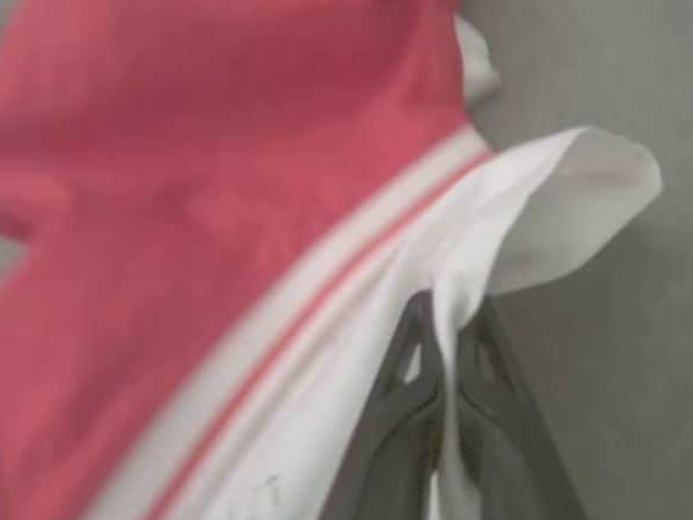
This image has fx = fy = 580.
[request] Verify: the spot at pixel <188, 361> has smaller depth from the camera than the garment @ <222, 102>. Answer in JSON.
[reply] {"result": true}
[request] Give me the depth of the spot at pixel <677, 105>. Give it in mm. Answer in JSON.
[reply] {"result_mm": 170}
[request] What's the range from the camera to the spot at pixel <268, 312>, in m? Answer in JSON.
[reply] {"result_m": 0.147}
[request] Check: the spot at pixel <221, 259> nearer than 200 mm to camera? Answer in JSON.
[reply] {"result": true}
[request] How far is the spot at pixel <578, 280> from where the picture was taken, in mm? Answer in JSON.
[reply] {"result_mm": 141}
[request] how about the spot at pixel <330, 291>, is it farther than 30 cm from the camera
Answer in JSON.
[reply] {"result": false}
